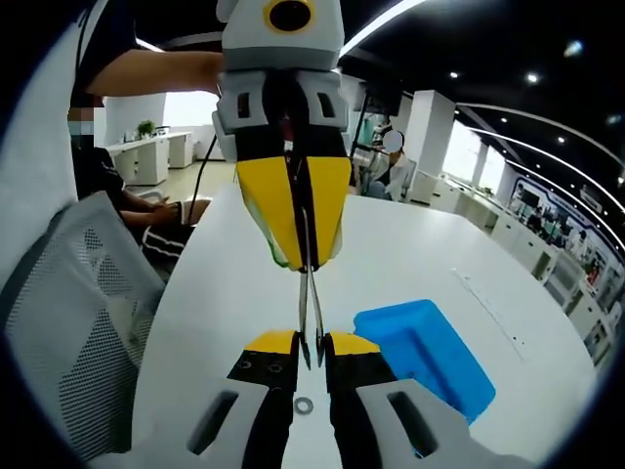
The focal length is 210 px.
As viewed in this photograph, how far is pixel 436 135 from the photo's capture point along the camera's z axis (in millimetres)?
3339

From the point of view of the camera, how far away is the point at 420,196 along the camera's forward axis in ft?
11.61

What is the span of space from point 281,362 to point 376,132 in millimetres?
2109

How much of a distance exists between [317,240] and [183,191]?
2.95 meters

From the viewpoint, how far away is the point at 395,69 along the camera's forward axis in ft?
9.43

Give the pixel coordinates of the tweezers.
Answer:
(305, 294)

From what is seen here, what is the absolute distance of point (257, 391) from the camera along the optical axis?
0.05 metres

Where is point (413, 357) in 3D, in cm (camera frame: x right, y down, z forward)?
(12.6, 15.0, 20.8)

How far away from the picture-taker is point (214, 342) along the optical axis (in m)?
0.19

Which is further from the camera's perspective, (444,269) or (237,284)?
(444,269)

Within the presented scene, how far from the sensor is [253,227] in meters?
0.42

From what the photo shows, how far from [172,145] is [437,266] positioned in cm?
435.0

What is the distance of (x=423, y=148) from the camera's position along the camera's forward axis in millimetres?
3444

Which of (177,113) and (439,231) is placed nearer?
(439,231)

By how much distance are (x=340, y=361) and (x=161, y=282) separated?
27.8cm

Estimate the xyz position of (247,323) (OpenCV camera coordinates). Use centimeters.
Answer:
(-7.9, 10.1, 22.1)

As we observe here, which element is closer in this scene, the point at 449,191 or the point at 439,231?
the point at 439,231

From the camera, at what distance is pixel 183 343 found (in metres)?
0.17
